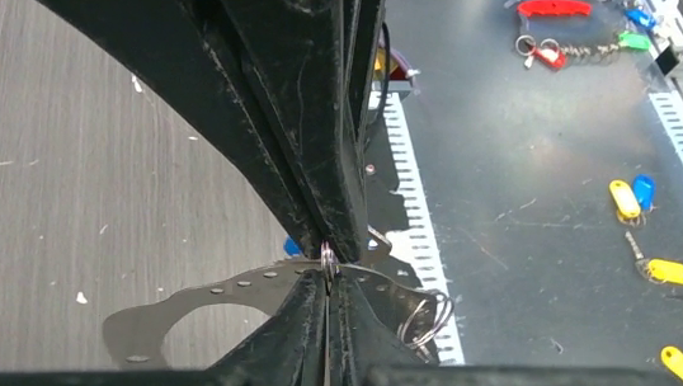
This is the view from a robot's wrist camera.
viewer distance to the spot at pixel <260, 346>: 9cm
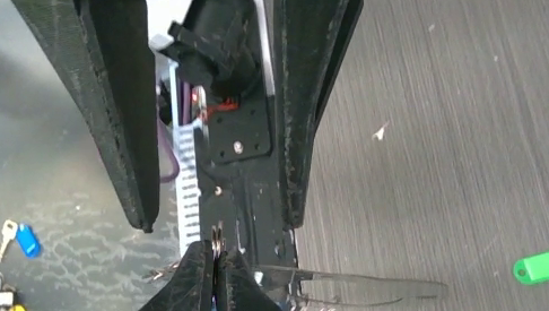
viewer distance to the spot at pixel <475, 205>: 46cm
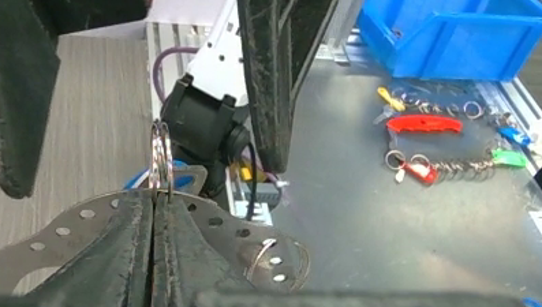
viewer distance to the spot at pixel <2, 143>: 16cm
